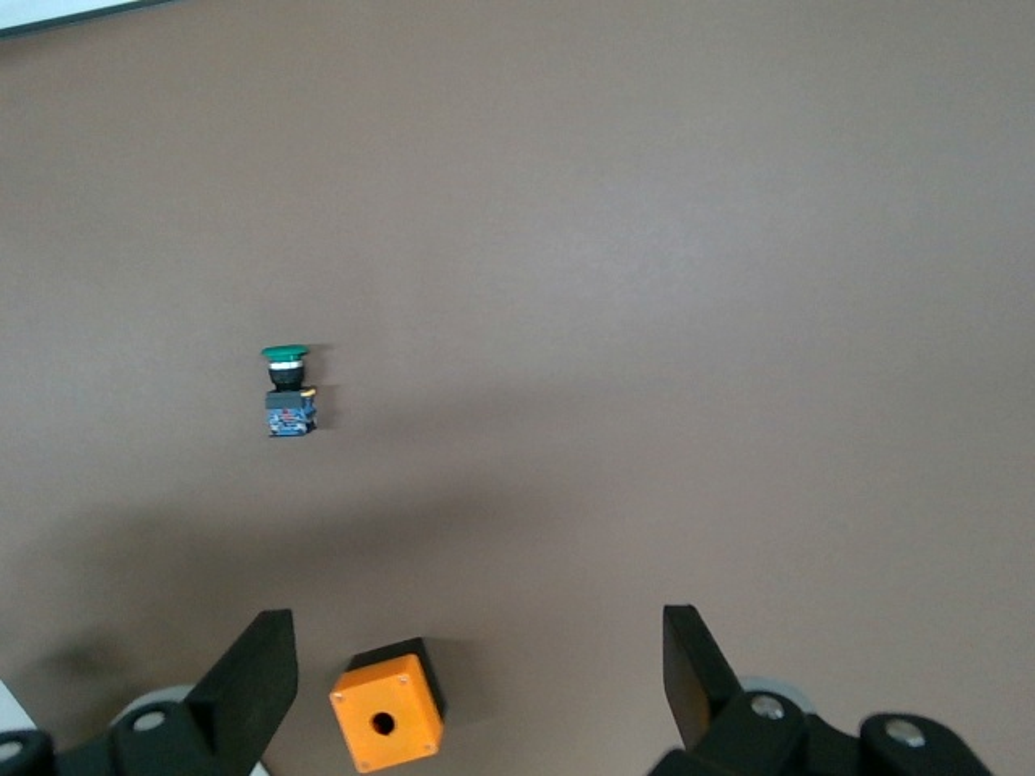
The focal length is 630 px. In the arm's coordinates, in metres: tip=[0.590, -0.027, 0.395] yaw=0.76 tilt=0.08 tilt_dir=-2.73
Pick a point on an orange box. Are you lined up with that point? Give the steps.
Orange box: at (388, 707)
Going straight down, the gripper lands at: (536, 416)
Gap right in the image: about -0.126 m
Gap up in the image: about -0.242 m
Image right, in the arm's axes = (cos(yaw), sin(yaw)) = (cos(0.76), sin(0.76)) = (0.725, 0.689)
Image up, in the arm's axes = (-sin(yaw), cos(yaw)) = (-0.689, 0.725)
Move = gap right * image right + gap up * image up = -0.126 * (0.725, 0.689) + (-0.242) * (-0.689, 0.725) = (0.075, -0.262) m
New position = tip + move = (0.590, -0.027) + (0.075, -0.262) = (0.665, -0.289) m
Length of the move = sqrt(0.075^2 + (-0.262)^2) = 0.273 m
Lined up (within 0.02 m)? 0.273 >= 0.02, so no
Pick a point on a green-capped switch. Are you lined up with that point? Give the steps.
Green-capped switch: at (288, 390)
Going straight down, the gripper lands at: (536, 416)
Gap right in the image: about -0.216 m
Gap up in the image: about 0.027 m
Image right, in the arm's axes = (cos(yaw), sin(yaw)) = (cos(0.76), sin(0.76)) = (0.725, 0.689)
Image up, in the arm's axes = (-sin(yaw), cos(yaw)) = (-0.689, 0.725)
Move = gap right * image right + gap up * image up = -0.216 * (0.725, 0.689) + 0.027 * (-0.689, 0.725) = (-0.175, -0.129) m
New position = tip + move = (0.590, -0.027) + (-0.175, -0.129) = (0.415, -0.156) m
Length of the move = sqrt((-0.175)^2 + (-0.129)^2) = 0.217 m
Lined up (within 0.02 m)? 0.217 >= 0.02, so no
